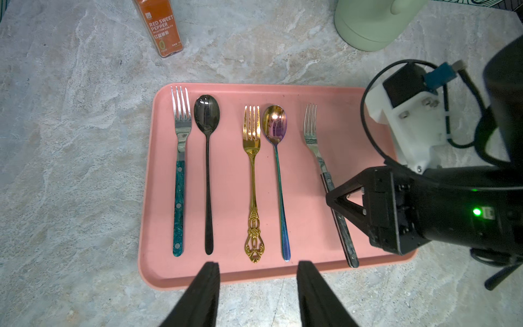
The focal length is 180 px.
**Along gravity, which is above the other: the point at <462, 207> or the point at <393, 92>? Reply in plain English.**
The point at <462, 207> is higher.

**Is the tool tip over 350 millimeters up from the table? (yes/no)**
No.

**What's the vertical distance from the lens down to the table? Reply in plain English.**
The camera is at 265 millimeters.

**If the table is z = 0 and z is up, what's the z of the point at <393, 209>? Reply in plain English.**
It's 127 millimeters up.

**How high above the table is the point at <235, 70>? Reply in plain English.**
It's 0 millimeters up.

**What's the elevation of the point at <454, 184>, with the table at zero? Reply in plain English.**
It's 153 millimeters up.

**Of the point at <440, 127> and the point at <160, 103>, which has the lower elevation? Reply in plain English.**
It's the point at <160, 103>.

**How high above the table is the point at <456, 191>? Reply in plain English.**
It's 154 millimeters up.

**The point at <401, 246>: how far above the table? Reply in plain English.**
It's 123 millimeters up.

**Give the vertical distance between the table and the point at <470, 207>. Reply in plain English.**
Its height is 159 millimeters.

